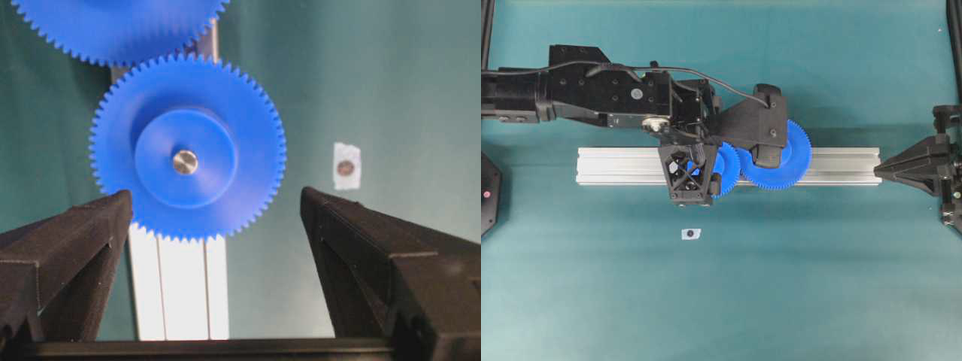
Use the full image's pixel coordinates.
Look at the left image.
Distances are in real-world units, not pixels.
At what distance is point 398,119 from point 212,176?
0.14 metres

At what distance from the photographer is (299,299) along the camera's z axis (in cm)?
35.6

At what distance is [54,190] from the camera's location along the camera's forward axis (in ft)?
1.08

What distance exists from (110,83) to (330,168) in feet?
0.51

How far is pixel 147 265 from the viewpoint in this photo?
321 millimetres

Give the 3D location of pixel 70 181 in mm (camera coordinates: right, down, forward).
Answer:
(-111, 3, 328)

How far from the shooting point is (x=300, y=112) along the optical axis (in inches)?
12.26

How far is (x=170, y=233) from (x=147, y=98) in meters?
0.07

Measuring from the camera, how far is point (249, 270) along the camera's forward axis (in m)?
0.35

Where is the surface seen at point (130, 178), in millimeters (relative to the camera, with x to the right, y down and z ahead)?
(-53, 1, 249)

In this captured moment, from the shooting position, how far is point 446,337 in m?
0.08

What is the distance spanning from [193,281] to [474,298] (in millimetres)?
251

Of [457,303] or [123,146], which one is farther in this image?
[123,146]

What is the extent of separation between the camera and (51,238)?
113 mm

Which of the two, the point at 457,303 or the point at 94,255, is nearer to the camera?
the point at 457,303

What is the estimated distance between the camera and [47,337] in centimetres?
12.2

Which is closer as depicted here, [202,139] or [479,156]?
[202,139]

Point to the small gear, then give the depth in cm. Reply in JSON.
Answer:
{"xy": [188, 157], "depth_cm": 23.4}
